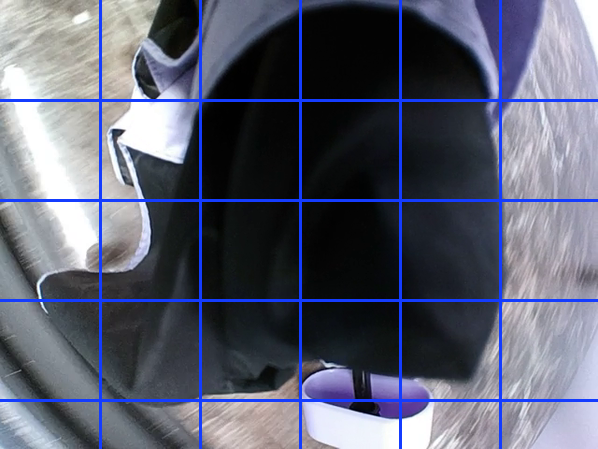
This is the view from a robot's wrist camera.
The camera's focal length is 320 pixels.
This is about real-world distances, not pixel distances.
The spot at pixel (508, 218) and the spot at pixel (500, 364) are 11.9 centimeters apart.
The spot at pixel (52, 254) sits 8.5 centimeters from the camera.
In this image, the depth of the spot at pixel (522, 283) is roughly 21.0 centimeters.
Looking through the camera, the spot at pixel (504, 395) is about 22.1 centimeters away.
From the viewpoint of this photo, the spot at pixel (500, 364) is 20.8 centimeters away.
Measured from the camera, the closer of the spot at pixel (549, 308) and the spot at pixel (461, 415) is the spot at pixel (461, 415).
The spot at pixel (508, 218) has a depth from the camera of 19.2 centimeters.
